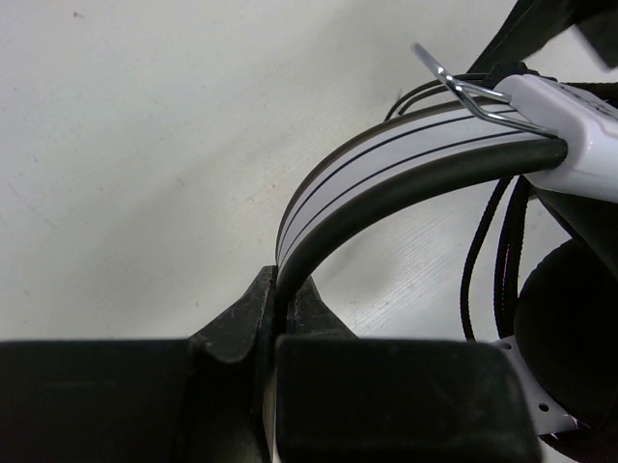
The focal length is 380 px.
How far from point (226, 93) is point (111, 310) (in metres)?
0.233

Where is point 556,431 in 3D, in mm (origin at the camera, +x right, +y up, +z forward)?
(111, -86, 163)

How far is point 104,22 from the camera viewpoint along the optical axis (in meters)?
0.358

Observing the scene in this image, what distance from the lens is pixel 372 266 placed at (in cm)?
38.0

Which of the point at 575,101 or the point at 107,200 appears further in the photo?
the point at 107,200

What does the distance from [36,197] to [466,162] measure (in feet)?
1.254

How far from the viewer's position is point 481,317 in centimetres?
39.2

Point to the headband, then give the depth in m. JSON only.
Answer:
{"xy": [406, 154], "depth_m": 0.094}

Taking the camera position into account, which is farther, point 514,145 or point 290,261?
point 290,261

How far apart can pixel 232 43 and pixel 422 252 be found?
282mm

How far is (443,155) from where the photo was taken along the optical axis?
88 mm

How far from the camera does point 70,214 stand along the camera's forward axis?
0.347 meters

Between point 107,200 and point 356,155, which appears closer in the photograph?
point 356,155

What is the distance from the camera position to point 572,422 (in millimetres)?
160

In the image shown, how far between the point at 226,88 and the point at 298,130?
0.082 metres

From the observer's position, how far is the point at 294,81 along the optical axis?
0.378m

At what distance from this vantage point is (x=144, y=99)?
0.359m

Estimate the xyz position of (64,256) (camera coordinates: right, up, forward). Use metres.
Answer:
(-0.218, -0.019, 0.344)
